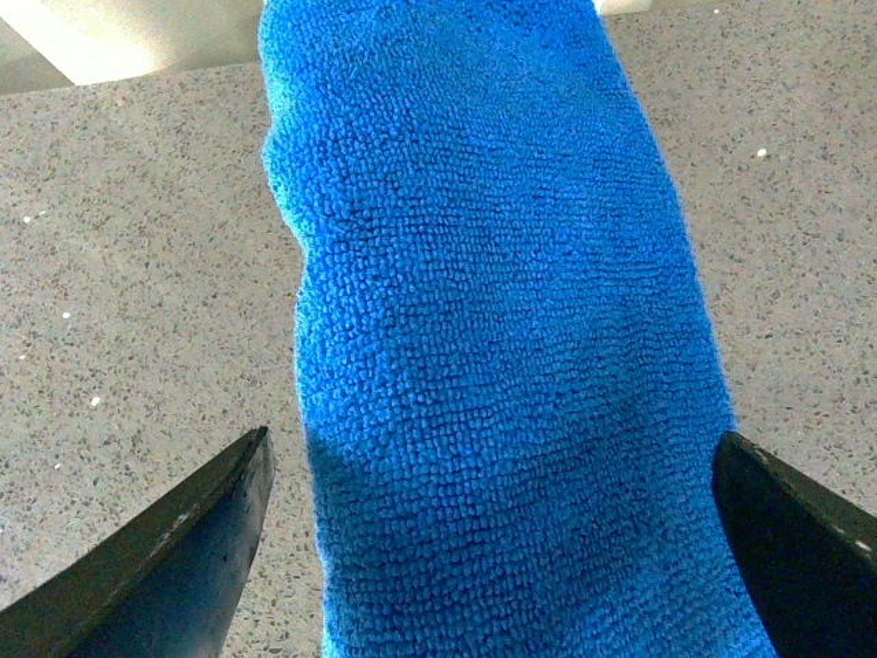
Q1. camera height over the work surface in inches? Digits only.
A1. 10

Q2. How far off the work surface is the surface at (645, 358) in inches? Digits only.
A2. 5

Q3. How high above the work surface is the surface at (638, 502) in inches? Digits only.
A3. 5

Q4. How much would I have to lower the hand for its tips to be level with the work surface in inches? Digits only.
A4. 6

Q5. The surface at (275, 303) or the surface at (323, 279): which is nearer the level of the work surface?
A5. surface at (275, 303)

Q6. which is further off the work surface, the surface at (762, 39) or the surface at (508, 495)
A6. surface at (508, 495)

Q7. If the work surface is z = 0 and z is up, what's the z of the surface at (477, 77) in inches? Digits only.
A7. 6

